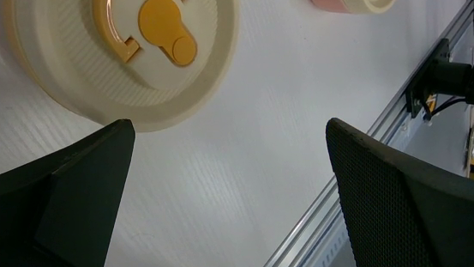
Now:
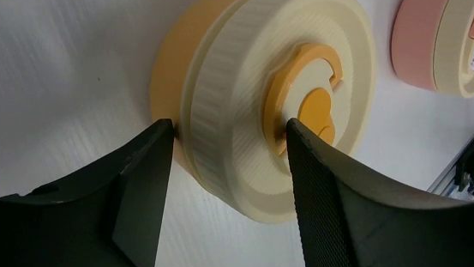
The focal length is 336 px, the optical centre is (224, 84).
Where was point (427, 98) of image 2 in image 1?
[357, 26]
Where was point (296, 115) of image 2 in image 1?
[135, 22]
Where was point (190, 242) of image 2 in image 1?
hidden
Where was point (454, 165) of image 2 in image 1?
[403, 94]
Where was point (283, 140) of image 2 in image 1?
[125, 45]
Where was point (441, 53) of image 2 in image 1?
out of view
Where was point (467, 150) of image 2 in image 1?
[417, 77]
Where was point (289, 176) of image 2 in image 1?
[154, 83]
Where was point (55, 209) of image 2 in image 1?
on the gripper
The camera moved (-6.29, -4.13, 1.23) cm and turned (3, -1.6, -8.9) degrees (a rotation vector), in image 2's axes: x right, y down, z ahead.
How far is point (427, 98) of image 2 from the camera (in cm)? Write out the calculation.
Match in image 1: (357, 26)
Lens distortion: small
Corrected for the turn = (357, 26) rotated by (-3, 1.6, 8.9) degrees = (373, 65)
Disparity in x = 373 − 427 = -54 px
Pixels from centre = 373 − 224 = 149 px
Depth = (focal length × move right − pixels from centre × move ahead) / disparity = (336 × (-6.29) − 149 × 1.23) / (-54) = (-2113.44 − 183.27) / (-54) = -2296.71 / (-54) = 42.5 cm
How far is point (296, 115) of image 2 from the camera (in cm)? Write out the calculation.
Match in image 1: (135, 22)
Lens distortion: small
Corrected for the turn = (135, 22) rotated by (-3, 1.6, 8.9) degrees = (155, 28)
Disparity in x = 155 − 296 = -141 px
Pixels from centre = 155 − 224 = -69 px
Depth = (focal length × move right − pixels from centre × move ahead) / disparity = (336 × (-6.29) − (-69) × 1.23) / (-141) = (-2113.44 − (-84.87)) / (-141) = -2028.57 / (-141) = 14.4 cm
